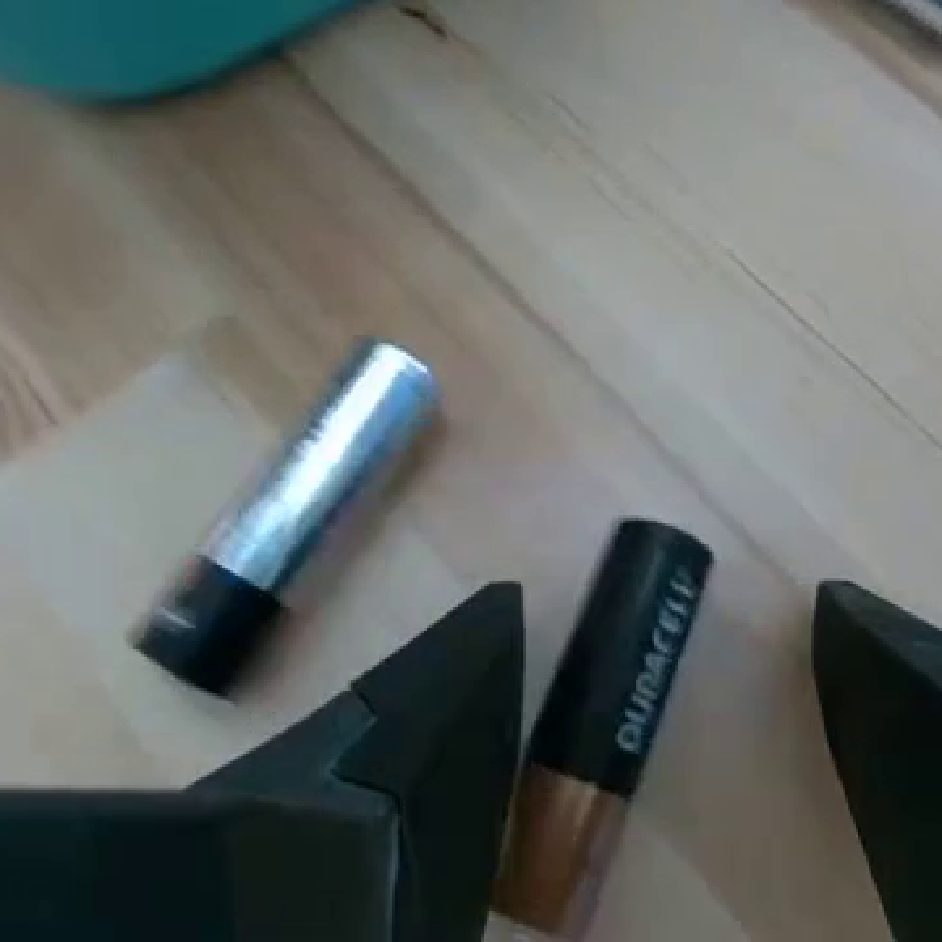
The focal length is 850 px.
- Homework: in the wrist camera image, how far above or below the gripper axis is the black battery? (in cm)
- In the eye-in-hand camera, the up/down gap between the gripper's aim and the black battery is 0.4 centimeters down.
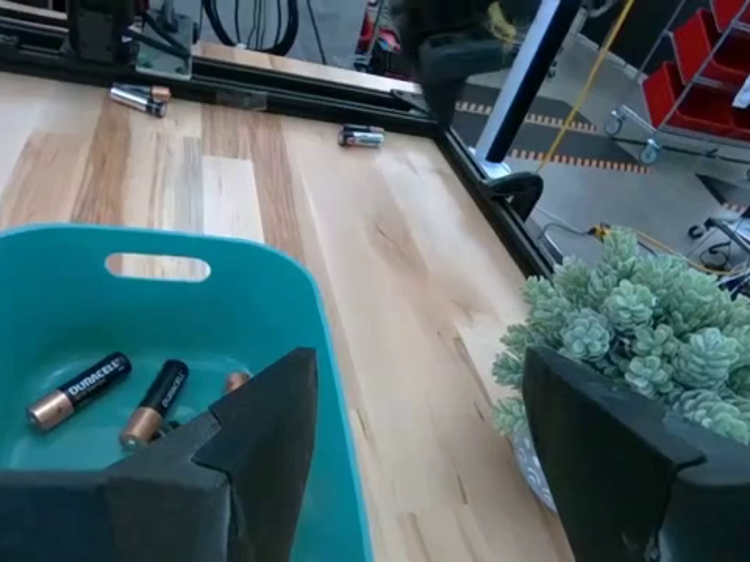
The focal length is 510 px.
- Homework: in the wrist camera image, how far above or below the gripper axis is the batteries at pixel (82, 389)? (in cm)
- In the eye-in-hand camera, the up/down gap between the gripper's aim and the batteries at pixel (82, 389) is 7.5 centimeters down.
